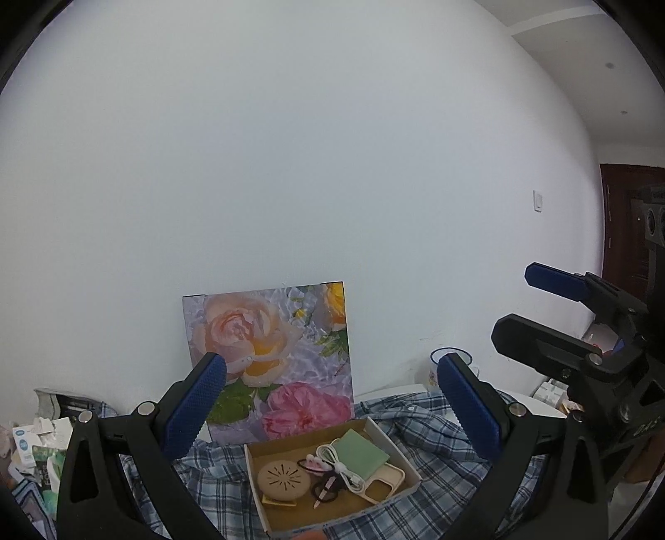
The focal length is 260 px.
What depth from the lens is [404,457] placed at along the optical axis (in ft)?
1.086

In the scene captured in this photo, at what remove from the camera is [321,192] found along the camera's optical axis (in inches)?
18.49

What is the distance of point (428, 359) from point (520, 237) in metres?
0.586

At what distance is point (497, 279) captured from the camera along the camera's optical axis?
726mm

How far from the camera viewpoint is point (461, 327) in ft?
2.227

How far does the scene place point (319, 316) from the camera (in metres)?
0.466

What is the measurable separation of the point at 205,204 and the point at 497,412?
1.526 ft

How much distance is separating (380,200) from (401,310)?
25.6 cm

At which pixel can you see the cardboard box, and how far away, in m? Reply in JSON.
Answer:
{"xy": [333, 478], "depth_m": 0.307}

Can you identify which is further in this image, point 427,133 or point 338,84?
point 427,133

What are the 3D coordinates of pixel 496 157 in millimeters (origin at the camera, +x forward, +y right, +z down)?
(660, 556, -416)

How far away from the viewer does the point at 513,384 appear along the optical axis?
952mm

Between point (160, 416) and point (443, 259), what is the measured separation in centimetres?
65.9

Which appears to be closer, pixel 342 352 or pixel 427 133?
pixel 342 352

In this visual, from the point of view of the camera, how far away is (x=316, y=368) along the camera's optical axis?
45.7cm

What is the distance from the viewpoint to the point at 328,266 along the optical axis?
499mm

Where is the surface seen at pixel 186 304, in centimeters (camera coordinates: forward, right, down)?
(39.6, -25.5, 4.3)

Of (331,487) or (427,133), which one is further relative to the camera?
(427,133)
